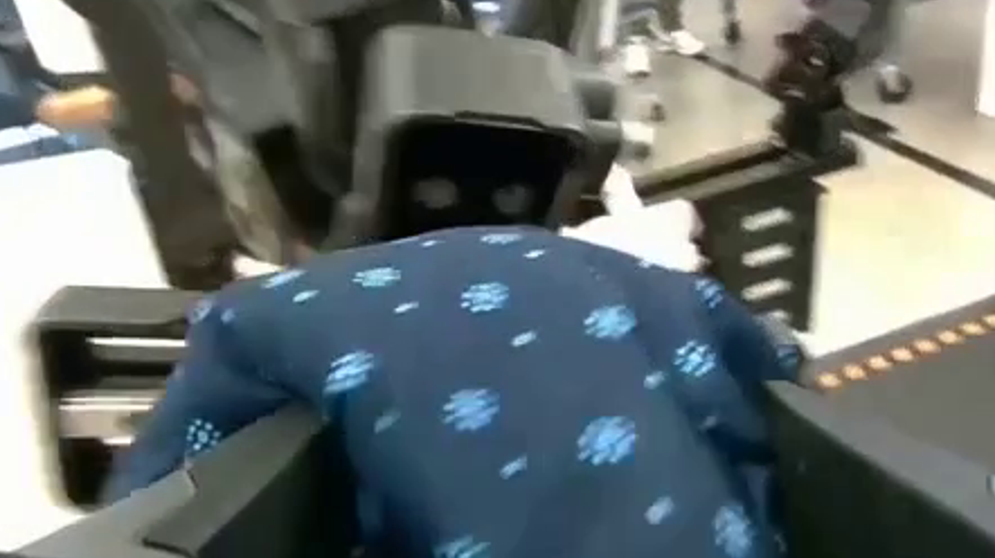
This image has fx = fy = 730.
In the left-right direction, how far is the navy dotted garment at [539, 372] from the fingers? Left by 0.5 cm.
wrist cam: the navy dotted garment above or below the jaws' center line, how far Up by 1.6 cm.
